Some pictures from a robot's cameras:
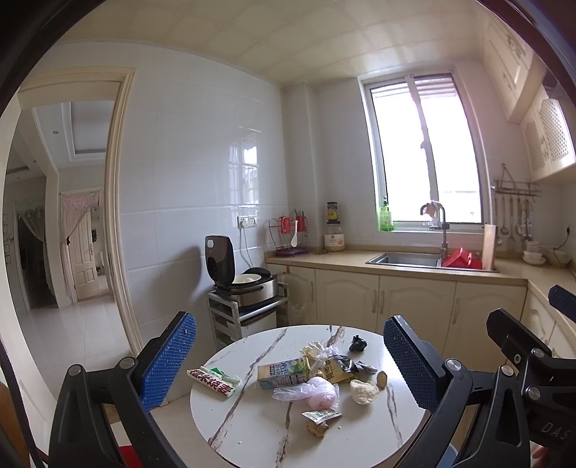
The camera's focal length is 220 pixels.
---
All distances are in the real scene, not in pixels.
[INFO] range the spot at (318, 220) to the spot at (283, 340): 128.1 cm
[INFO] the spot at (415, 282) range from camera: 103.8 cm
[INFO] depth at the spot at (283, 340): 67.5 cm
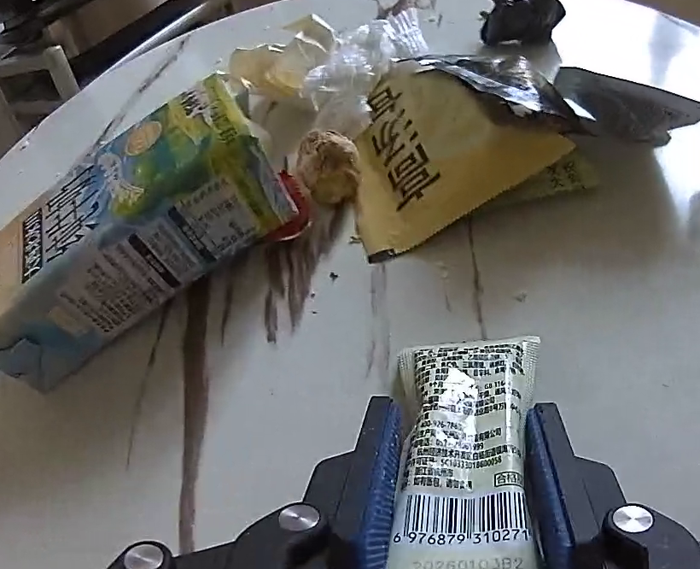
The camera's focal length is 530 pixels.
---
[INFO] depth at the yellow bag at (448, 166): 18.2 cm
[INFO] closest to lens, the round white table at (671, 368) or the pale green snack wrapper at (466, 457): The pale green snack wrapper
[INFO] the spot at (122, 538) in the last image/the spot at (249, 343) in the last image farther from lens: The spot at (249, 343) in the last image
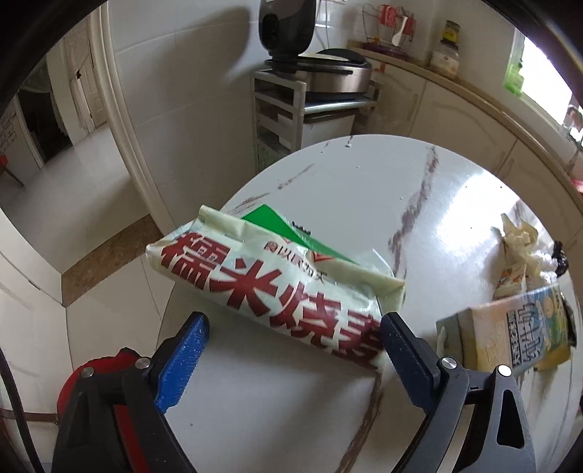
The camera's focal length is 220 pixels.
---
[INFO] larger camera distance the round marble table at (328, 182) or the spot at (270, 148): The spot at (270, 148)
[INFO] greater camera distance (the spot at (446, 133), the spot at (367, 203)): The spot at (446, 133)
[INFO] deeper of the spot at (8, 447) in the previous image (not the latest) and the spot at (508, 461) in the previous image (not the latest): The spot at (8, 447) in the previous image (not the latest)
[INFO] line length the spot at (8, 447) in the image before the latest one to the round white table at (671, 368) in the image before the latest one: 22.4 cm
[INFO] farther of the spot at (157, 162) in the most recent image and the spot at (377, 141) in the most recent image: The spot at (157, 162) in the most recent image
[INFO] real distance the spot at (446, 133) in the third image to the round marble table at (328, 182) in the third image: 96.2 cm
